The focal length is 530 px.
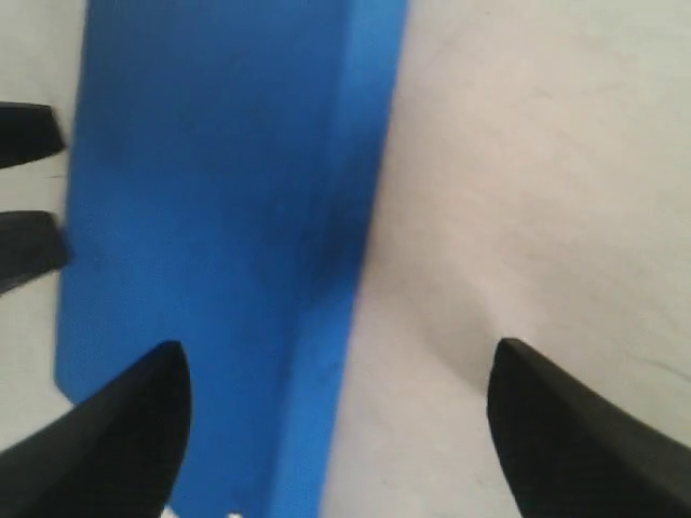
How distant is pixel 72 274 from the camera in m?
0.24

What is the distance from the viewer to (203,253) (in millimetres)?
177

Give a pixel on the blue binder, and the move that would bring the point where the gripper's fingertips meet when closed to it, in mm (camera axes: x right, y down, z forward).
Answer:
[206,216], offset (-45, -39, 56)

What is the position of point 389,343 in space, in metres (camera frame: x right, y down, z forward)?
(0.012, 0.030, 0.147)

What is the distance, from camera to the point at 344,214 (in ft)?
0.48

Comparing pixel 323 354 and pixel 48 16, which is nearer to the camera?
pixel 323 354

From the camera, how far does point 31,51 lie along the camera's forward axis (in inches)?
10.71

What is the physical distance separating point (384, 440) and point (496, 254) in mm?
61

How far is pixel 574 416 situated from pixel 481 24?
3.71 inches

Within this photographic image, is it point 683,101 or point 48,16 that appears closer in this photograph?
point 683,101

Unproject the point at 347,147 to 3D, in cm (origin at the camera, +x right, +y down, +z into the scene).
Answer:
(0.1, -2.4, 14.4)

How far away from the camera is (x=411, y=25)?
0.14 m

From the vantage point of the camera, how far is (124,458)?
8.7 cm

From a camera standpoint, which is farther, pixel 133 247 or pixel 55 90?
pixel 55 90

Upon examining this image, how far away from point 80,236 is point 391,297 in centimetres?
15.8

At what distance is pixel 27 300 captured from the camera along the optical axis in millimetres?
277

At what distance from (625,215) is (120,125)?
0.604 ft

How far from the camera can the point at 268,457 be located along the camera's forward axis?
15.2cm
